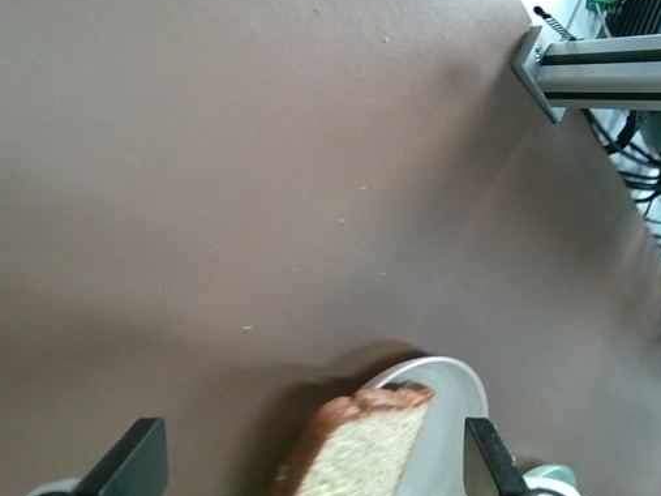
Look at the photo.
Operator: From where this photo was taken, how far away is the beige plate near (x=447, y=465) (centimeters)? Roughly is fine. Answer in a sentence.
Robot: That's 44 centimetres.
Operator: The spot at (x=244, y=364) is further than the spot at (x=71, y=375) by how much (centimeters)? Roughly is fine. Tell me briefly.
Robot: Roughly 6 centimetres.
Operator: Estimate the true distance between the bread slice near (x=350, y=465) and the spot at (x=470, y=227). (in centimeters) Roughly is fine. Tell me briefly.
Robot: Estimated: 20 centimetres.
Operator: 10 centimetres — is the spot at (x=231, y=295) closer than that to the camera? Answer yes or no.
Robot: no
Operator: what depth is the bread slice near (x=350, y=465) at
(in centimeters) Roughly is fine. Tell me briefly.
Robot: Approximately 30 centimetres.
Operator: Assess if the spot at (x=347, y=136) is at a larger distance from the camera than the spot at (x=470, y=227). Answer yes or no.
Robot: no
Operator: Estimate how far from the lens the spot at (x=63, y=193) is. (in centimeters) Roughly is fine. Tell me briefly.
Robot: Close to 22 centimetres.
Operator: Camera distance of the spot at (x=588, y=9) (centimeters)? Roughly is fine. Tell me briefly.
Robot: Depth: 43 centimetres.
